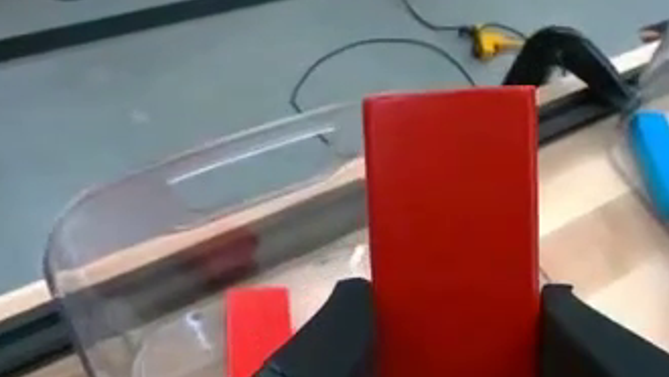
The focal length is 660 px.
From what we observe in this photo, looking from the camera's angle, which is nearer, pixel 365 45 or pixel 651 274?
pixel 651 274

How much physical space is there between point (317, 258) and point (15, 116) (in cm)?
127.2

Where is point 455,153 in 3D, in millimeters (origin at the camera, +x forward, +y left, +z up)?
(91, -17, 5)

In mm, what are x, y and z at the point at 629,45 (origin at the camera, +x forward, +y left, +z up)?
(1857, -868, 421)

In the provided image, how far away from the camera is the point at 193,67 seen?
1571 mm

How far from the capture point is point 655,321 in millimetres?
351

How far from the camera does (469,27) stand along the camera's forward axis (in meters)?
1.805

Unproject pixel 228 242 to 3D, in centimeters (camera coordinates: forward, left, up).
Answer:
(32.8, 5.1, -2.6)

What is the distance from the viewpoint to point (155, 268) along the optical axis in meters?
0.313

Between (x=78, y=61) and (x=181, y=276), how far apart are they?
4.453 feet

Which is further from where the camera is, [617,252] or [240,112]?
[240,112]

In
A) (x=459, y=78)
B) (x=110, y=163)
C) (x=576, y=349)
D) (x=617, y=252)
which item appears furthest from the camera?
(x=459, y=78)

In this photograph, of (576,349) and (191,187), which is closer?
(576,349)

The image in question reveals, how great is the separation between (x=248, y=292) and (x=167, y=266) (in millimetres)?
40

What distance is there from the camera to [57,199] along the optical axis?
1315mm

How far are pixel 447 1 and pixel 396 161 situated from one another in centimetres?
187.9

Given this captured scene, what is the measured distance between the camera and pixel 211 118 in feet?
4.888

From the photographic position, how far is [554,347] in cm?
8.4

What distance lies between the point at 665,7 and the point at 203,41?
1433mm

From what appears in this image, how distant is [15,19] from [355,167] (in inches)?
58.34

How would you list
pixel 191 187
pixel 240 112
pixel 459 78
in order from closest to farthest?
1. pixel 191 187
2. pixel 240 112
3. pixel 459 78

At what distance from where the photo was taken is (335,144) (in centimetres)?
29.0

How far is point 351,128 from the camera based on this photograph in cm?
28.1
